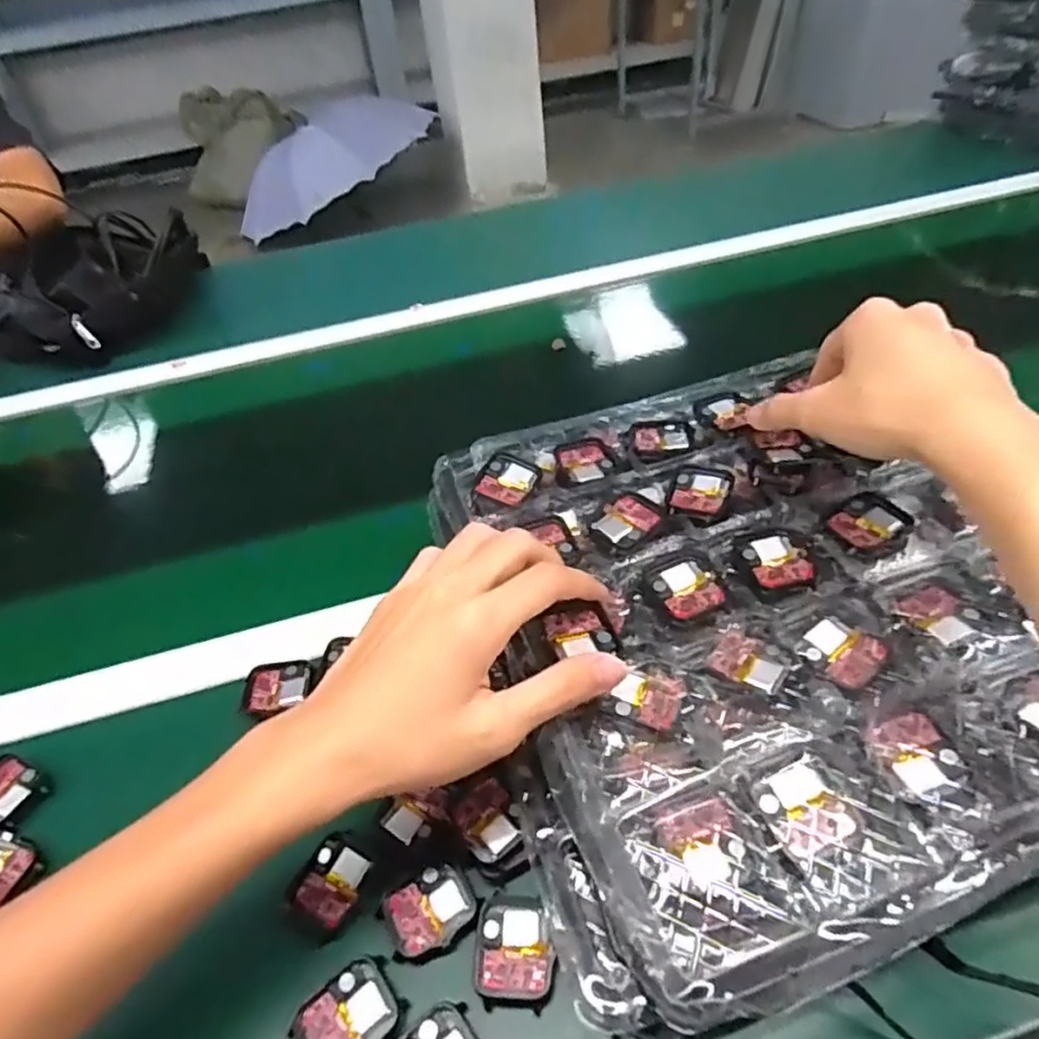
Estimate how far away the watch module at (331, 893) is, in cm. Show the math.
Opposite edges: (358, 847), (303, 927)
Physical span ≈ 5.0 cm
Span in the image = √((358 - 303)² + (927 - 847)²) = 97 px
Focal length ≈ 690 px
Distance = focal length · physical span / span in the image = 690 · 5.0 / 97 = 35.6 cm
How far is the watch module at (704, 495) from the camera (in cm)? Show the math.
Opposite edges: (668, 495), (731, 495)
Physical span ≈ 3.9 cm
Span in the image = 731 - 668 = 63 px
Distance = focal length · physical span / span in the image = 690 · 3.9 / 63 = 42.7 cm
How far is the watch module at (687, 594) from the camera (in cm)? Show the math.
Opposite edges: (672, 564), (704, 616)
Physical span ≈ 3.4 cm
Span in the image = √((704 - 672)² + (616 - 564)²) = 61 px
Distance = focal length · physical span / span in the image = 690 · 3.4 / 61 = 38.5 cm
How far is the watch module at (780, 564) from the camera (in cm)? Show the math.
Opposite edges: (735, 565), (815, 565)
Physical span ≈ 4.4 cm
Span in the image = 815 - 735 = 80 px
Distance = focal length · physical span / span in the image = 690 · 4.4 / 80 = 38.0 cm
